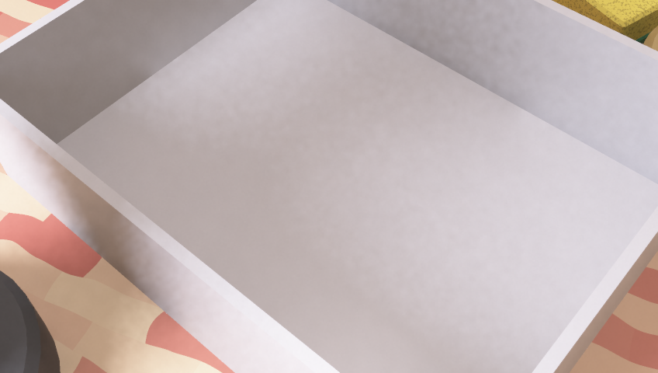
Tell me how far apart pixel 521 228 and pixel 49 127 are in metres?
0.240

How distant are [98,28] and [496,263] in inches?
8.83

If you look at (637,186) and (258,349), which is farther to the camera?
(637,186)

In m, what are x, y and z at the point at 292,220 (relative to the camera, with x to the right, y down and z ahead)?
(-0.017, 0.016, 0.375)

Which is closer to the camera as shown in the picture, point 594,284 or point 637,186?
point 594,284

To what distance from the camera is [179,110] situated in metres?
0.419

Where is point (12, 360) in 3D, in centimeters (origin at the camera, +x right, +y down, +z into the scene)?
(-12.1, 6.7, 29.9)

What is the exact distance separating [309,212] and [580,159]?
140 millimetres

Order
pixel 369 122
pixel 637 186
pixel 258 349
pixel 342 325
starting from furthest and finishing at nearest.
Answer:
pixel 369 122, pixel 637 186, pixel 342 325, pixel 258 349

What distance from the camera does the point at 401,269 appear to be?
1.173 ft

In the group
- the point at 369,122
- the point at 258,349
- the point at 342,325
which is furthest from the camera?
the point at 369,122

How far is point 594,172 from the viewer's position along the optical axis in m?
0.390

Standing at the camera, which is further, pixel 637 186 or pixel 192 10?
pixel 192 10

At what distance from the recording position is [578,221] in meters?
0.372

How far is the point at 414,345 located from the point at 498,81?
0.516ft

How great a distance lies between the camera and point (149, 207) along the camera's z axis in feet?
1.249

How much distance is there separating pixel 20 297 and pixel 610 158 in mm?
285

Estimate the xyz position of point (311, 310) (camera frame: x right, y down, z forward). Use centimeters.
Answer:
(-0.8, 5.5, 34.5)

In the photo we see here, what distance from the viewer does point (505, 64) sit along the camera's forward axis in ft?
1.326

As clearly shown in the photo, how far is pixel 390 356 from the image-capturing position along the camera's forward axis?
33.2 centimetres

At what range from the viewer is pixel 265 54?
444mm

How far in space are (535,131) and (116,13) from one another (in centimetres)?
22.2

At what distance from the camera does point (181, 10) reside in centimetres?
42.6
